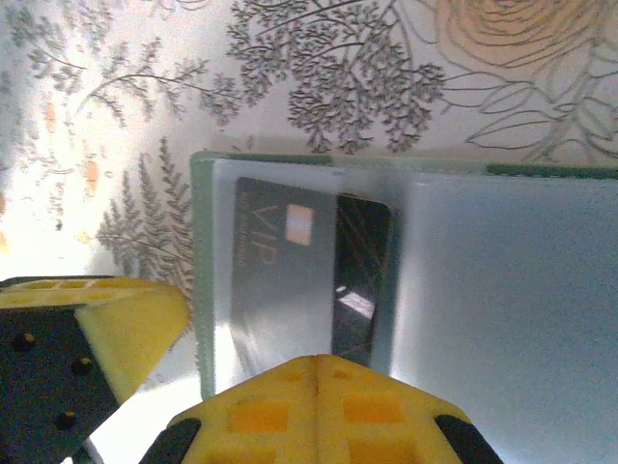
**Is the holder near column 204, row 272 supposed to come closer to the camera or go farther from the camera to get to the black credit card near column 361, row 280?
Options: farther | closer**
closer

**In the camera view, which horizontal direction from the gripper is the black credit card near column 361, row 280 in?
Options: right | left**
right

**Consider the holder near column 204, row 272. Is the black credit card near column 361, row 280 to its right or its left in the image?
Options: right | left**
right

